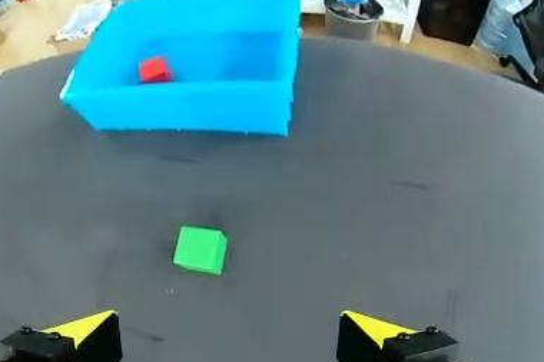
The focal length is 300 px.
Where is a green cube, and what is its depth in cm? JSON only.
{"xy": [199, 248], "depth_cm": 21.4}
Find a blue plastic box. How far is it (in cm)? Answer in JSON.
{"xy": [225, 37], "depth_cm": 32.0}
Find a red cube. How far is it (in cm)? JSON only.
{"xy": [152, 70], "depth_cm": 28.4}
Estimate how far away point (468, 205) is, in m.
0.214
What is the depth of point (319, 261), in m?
0.225
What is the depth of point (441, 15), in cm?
103.4
